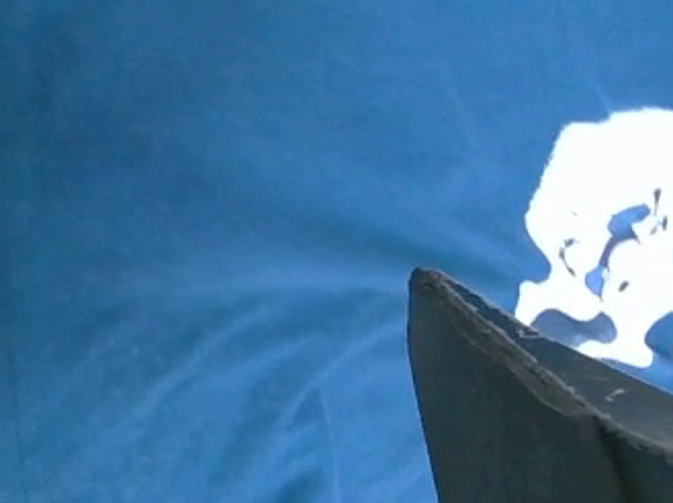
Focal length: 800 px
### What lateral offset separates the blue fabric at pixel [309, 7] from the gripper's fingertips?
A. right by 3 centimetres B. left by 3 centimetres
A.

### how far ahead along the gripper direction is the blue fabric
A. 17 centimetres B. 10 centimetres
B.

